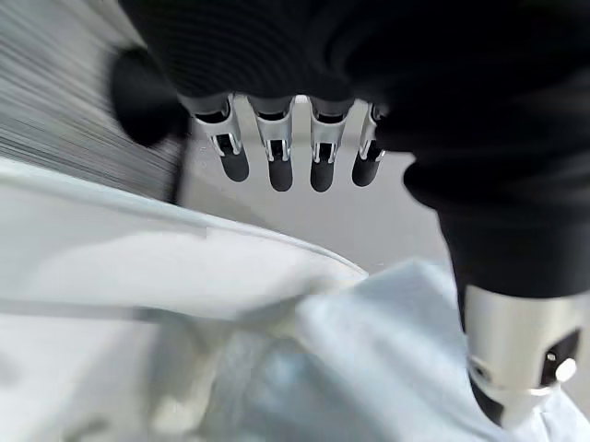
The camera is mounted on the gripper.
- farther from lens, the surface at x=337, y=118 or the surface at x=6, y=291: the surface at x=6, y=291
- the surface at x=159, y=42/the surface at x=21, y=206 closer to camera: the surface at x=159, y=42
- range to the surface at x=220, y=247: 197mm
- nearest to cam (the surface at x=252, y=77|the surface at x=324, y=126): the surface at x=252, y=77
